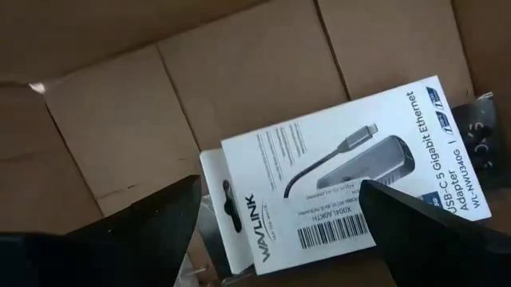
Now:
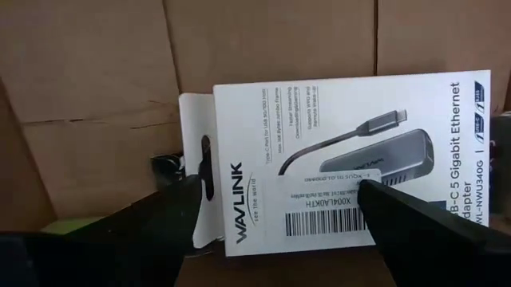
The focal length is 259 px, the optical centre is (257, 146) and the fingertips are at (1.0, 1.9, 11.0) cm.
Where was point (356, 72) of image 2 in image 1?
[332, 99]
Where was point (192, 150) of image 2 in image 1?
[216, 193]
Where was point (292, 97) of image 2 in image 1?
[280, 135]
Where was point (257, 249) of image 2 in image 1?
[281, 265]
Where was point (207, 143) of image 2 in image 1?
[228, 186]
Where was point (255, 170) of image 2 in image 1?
[264, 198]
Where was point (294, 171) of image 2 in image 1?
[296, 193]
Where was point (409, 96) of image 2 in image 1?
[374, 112]
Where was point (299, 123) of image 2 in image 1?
[290, 153]
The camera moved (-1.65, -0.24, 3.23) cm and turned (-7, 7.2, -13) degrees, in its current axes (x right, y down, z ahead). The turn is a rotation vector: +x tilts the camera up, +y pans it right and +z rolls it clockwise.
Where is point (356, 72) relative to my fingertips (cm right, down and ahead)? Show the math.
In image 1: (332, 99)
Lens distortion: small
Without the rotation = (332, 99) rotated by (7, -7.2, 13) degrees = (312, 82)
Parallax in x = 312 - 356 = -44 px
Pixels from centre = 312 - 257 = 55 px
Depth = (focal length · move right - pixels from centre · move ahead) / parallax = (259 · (-1.65) - 55 · 3.23) / (-44) = (-427.35 - 177.65) / (-44) = -605 / (-44) = 13.8 cm
Right of the camera = (x - centre x) · depth / focal length = (356 - 257) · 13.8 / 259 = 5.3 cm
Down from the camera = (y - centre y) · depth / focal length = (72 - 146) · 13.8 / 259 = -3.9 cm
From the fingertips = (right, down, depth) - fingertips = (5.3, -3.9, 13.8) - (1.0, 1.9, 11.0) = (4.3, -5.8, 2.8) cm
Between the fingers? no
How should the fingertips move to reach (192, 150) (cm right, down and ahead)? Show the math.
In image 1: (216, 193)
Lens distortion: small
Without the rotation = (216, 193) rotated by (7, -7.2, 13) degrees = (177, 148)
Parallax in x = 177 - 192 = -15 px
Pixels from centre = 177 - 257 = -80 px
Depth = (focal length · move right - pixels from centre · move ahead) / parallax = (259 · (-1.65) - (-80) · 3.23) / (-15) = (-427.35 - (-258.4)) / (-15) = -168.95 / (-15) = 11.3 cm
Right of the camera = (x - centre x) · depth / focal length = (192 - 257) · 11.3 / 259 = -2.8 cm
Down from the camera = (y - centre y) · depth / focal length = (150 - 146) · 11.3 / 259 = 0.2 cm
From the fingertips = (right, down, depth) - fingertips = (-2.8, 0.2, 11.3) - (1.0, 1.9, 11.0) = (-3.8, -1.7, 0.3) cm
Between the fingers? maybe
